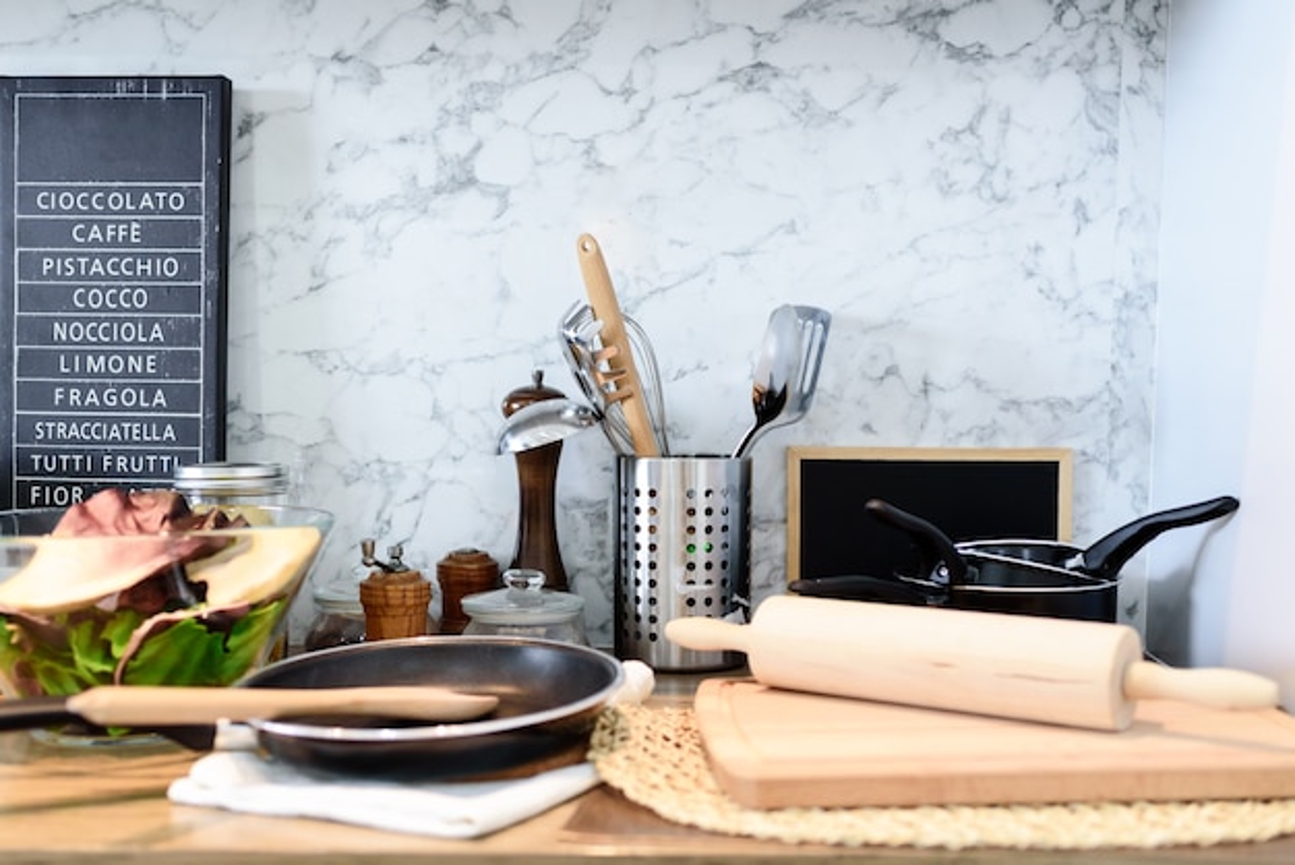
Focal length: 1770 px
- what's the real distance the white cloth napkin @ (387,797) to the wooden rolling pin @ (965,659)
(in millimeters) Roughly is fine. Answer in a sentence.
- The 3D distance between the white cloth napkin @ (387,797) and the wooden rolling pin @ (965,659) comes to 388 millimeters.
- Looking at this picture, how long is the wooden spatula @ (269,702) in millimeters? Roughly is fine. Answer in a sentence.
- From one end to the other, the wooden spatula @ (269,702) is roughly 269 millimeters.
- The wooden rolling pin — how long is it in millimeters? Roughly is fine. Answer in a sentence.
- The true length of the wooden rolling pin, not its pixel size, is 409 millimeters.
